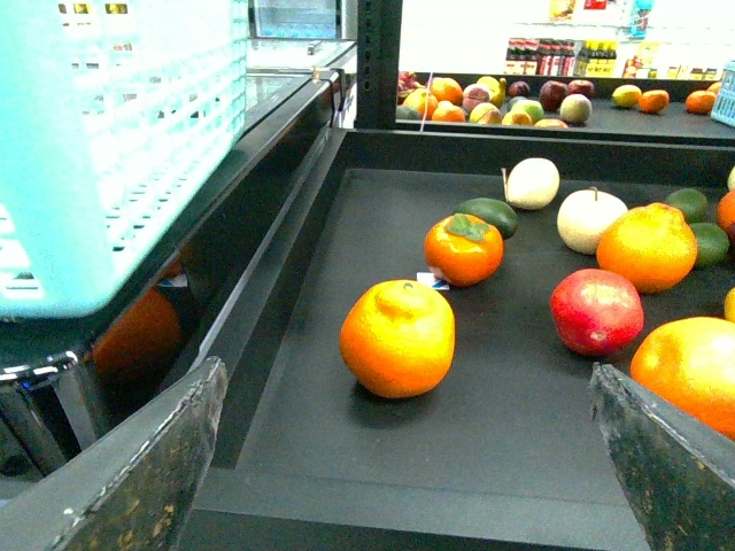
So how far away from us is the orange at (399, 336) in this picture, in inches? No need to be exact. 15 inches
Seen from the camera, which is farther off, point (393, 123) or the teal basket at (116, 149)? point (393, 123)
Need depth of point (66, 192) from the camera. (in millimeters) 168 millimeters
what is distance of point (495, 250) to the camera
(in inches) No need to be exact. 22 inches
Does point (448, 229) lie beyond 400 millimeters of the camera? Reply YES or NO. YES
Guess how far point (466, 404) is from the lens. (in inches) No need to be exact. 16 inches
